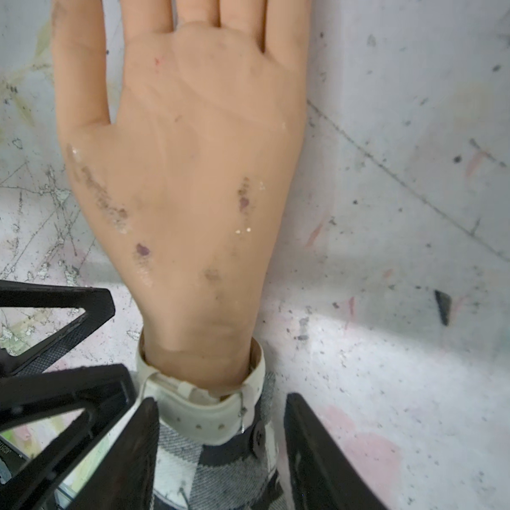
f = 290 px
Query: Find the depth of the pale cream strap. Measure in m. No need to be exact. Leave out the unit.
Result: 0.10
